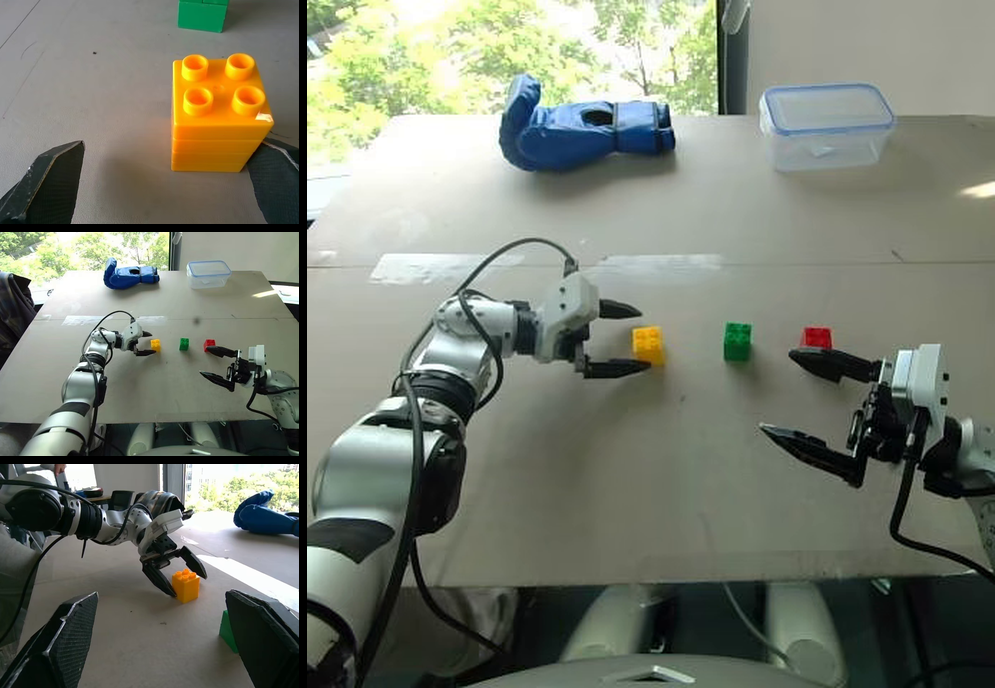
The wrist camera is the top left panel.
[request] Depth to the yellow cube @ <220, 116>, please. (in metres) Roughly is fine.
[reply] 0.07 metres, roughly.
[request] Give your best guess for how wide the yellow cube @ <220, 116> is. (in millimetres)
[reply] I'd say 31 millimetres.
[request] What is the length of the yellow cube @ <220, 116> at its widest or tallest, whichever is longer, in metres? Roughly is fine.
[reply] My estimate is 0.05 metres.
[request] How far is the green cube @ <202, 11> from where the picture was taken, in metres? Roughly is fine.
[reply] The depth is 0.14 metres.
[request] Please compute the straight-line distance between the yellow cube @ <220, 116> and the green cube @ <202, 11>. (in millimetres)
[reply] It's about 101 millimetres.
